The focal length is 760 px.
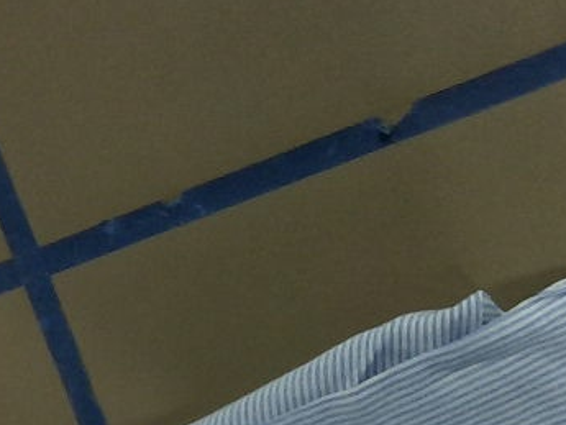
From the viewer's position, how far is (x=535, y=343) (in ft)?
0.691

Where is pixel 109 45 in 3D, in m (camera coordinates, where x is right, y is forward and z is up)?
(-0.054, 0.251, 0.052)

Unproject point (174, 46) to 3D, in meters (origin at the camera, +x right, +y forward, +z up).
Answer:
(-0.033, 0.246, 0.051)

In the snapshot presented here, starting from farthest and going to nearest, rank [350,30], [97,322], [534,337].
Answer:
[97,322]
[350,30]
[534,337]

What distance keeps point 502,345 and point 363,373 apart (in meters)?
0.043

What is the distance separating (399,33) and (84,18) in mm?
99

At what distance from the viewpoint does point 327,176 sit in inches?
9.24

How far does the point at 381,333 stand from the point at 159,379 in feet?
0.248

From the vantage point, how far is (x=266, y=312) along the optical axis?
240 millimetres

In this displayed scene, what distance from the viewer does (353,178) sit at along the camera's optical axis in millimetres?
233

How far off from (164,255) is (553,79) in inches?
5.16

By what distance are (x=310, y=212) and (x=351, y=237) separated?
0.049 feet

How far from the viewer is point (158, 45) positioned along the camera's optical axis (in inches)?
9.73

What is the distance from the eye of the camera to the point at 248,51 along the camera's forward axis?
0.788ft

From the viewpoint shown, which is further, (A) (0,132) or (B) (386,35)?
(A) (0,132)

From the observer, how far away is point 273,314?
0.787ft

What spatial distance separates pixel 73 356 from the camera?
257 mm

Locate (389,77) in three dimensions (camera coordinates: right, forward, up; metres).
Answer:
(0.032, 0.230, 0.040)

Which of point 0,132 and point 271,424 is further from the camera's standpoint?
point 0,132

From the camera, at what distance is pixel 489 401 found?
0.214 m

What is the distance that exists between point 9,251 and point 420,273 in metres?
0.135

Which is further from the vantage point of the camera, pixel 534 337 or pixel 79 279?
pixel 79 279

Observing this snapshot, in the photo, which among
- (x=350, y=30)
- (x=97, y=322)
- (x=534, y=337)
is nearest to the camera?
(x=534, y=337)
